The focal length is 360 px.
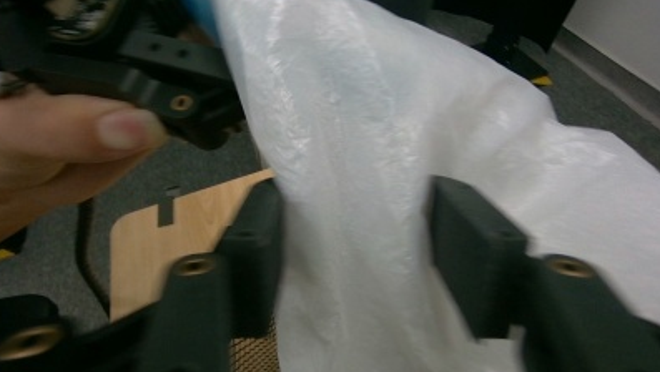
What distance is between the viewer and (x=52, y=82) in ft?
0.437

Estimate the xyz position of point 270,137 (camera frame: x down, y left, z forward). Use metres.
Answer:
(-0.014, 0.017, 0.102)

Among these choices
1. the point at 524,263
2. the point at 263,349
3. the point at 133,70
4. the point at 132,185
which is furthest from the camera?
the point at 132,185

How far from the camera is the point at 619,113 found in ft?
4.319

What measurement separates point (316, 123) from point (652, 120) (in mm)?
1665

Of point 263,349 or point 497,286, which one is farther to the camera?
point 263,349

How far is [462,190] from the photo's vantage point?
92mm

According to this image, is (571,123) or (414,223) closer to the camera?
(414,223)

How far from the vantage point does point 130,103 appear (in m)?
0.134

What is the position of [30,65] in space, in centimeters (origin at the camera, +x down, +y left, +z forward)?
(-4.4, 10.9, 12.9)

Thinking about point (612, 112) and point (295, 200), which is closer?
point (295, 200)

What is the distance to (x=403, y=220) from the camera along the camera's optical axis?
0.097 m

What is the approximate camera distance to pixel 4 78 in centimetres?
13.2

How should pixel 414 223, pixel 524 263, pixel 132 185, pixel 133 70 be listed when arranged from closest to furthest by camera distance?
pixel 524 263 → pixel 414 223 → pixel 133 70 → pixel 132 185

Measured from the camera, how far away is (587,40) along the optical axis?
1464 millimetres

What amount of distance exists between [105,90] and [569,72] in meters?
1.762

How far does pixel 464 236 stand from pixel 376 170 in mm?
30

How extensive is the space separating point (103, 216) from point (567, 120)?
66.14 inches

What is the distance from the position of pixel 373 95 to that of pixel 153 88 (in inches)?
3.26

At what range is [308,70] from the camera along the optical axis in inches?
4.24

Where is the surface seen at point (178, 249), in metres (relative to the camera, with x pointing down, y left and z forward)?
(0.078, 0.184, 0.438)

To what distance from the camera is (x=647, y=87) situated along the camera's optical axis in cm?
130.3

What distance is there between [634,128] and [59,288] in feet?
6.433
